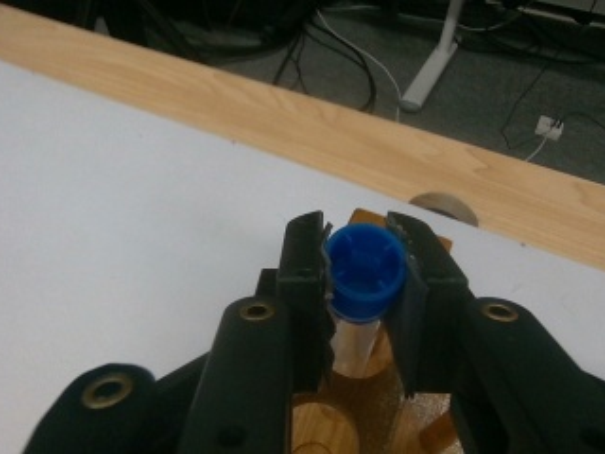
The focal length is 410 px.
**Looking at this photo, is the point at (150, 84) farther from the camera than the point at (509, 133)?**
no

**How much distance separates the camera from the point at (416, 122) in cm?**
about 128.4 cm

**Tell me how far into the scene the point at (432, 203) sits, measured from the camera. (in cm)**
about 27.5 cm

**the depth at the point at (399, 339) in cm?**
about 8.2 cm

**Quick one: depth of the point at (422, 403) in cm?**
about 17.0 cm

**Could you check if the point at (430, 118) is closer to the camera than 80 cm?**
no

